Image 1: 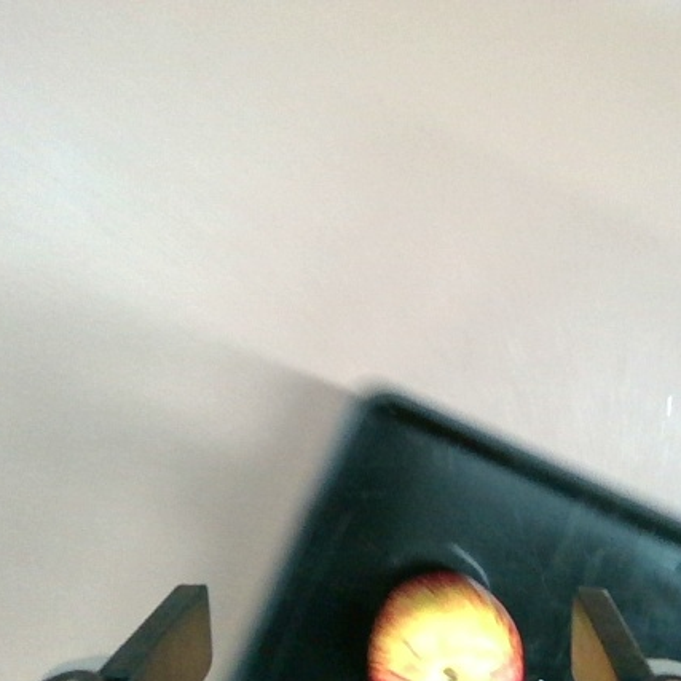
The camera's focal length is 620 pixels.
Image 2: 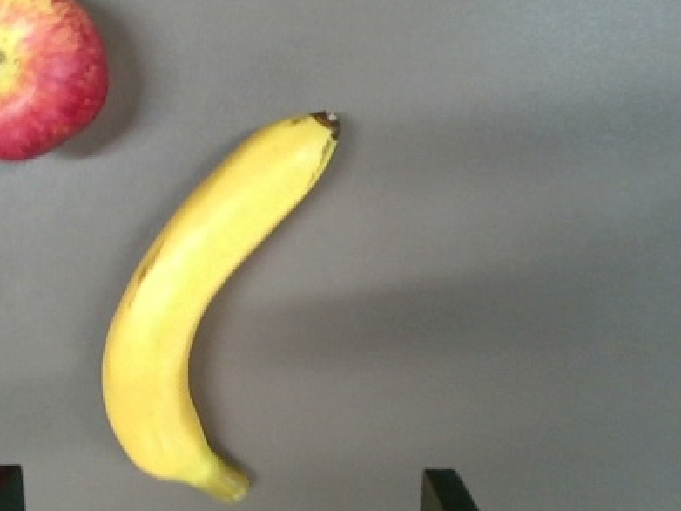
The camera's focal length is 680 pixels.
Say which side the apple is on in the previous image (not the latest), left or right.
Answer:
right
